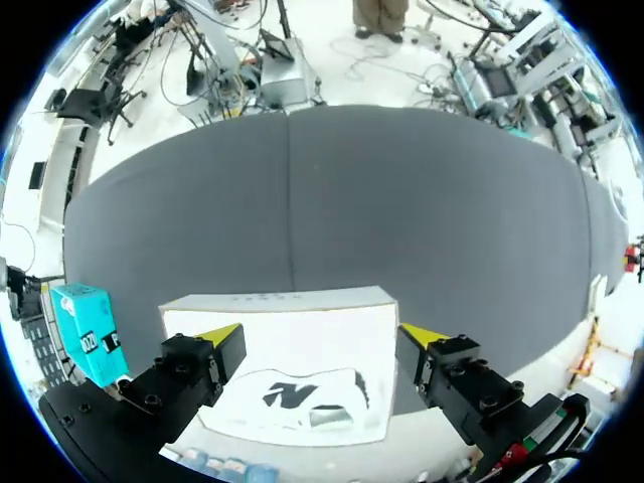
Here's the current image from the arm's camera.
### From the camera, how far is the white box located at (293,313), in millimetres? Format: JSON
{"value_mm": 267}

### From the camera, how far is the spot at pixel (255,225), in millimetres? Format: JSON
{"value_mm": 367}

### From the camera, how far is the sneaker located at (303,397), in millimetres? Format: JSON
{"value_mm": 291}

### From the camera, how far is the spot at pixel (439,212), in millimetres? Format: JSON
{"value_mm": 354}

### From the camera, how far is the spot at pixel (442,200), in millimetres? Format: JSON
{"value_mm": 354}

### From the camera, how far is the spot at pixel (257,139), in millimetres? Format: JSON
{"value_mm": 368}

